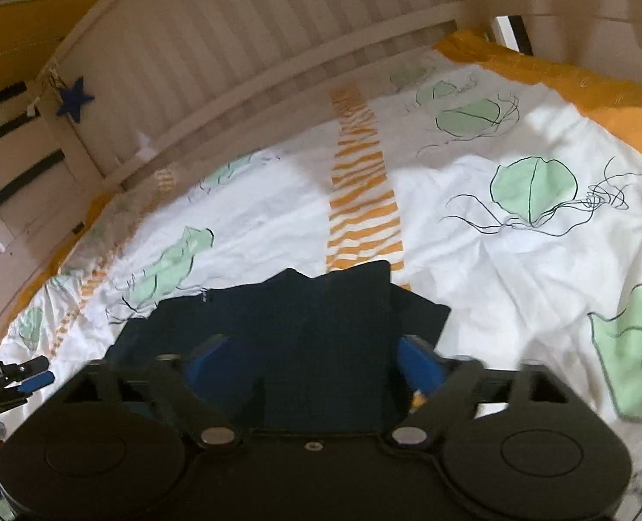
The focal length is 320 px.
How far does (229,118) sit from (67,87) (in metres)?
0.93

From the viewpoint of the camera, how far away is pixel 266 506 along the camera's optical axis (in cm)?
3.9

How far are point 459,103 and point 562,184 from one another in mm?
346

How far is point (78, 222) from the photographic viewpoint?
1202mm

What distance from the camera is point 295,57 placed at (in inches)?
40.26

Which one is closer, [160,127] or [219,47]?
[219,47]

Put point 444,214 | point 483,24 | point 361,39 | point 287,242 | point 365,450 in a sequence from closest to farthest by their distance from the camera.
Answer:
point 365,450
point 444,214
point 287,242
point 483,24
point 361,39

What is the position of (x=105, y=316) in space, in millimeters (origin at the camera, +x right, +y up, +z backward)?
(-456, -116, -571)

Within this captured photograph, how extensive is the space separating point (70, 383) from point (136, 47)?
1.52 m

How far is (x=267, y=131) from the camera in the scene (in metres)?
1.03

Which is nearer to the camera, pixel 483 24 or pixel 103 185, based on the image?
pixel 483 24

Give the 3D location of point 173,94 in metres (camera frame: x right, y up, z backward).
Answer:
(-0.621, 0.709, -1.147)

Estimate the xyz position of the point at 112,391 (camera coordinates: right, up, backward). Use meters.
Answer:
(-0.055, -0.034, -0.068)

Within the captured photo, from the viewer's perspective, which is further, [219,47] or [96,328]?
[219,47]

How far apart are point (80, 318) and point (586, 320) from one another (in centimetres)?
93.7

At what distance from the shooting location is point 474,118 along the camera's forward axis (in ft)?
1.47

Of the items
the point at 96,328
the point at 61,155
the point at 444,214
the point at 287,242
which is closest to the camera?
the point at 444,214

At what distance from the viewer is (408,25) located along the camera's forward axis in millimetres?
894

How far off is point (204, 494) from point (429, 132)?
0.56m

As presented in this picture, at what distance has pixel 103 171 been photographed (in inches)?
53.89

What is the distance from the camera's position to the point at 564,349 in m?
0.14

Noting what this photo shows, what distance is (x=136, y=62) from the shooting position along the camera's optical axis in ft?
3.44

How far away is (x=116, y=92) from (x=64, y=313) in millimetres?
1026
